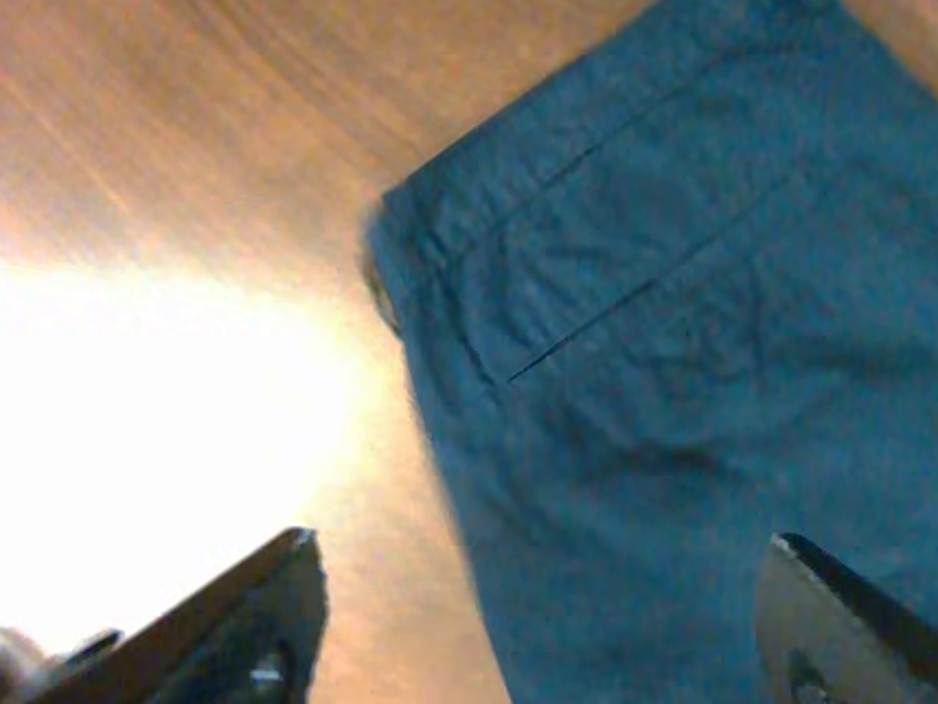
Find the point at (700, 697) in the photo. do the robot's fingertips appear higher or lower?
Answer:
higher
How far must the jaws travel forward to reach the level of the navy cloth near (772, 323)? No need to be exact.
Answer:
approximately 18cm
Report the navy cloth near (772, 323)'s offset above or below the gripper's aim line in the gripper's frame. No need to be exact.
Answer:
5cm down
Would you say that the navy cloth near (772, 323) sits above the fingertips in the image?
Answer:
yes
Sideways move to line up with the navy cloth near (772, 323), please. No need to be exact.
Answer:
9cm to the right
